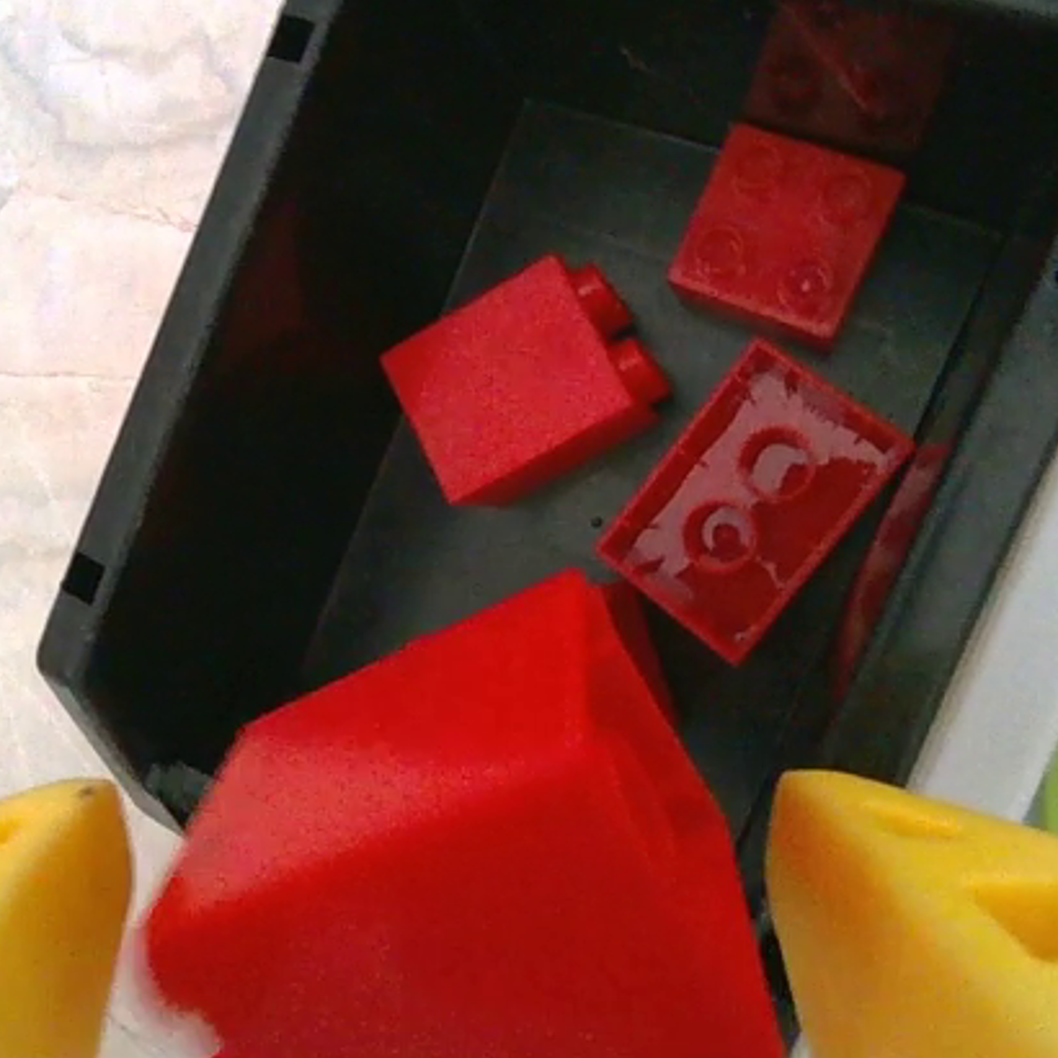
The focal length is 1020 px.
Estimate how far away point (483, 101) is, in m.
0.203
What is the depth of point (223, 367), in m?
0.161
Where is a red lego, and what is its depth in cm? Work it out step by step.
Position in the image: (778, 468)
Edges: (667, 607), (837, 390)
Size in pixels = sqrt((837 - 667)**2 + (607 - 390)**2) = 276 px
Physical size ~ 4.8 cm
Depth = focal length * physical size / size in pixels = 1020 * 4.8 / 276 = 17.7 cm
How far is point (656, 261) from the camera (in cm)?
20.6
